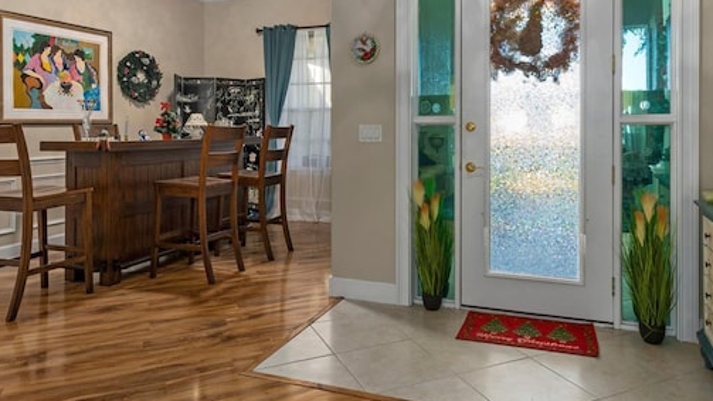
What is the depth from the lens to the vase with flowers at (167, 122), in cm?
433.2
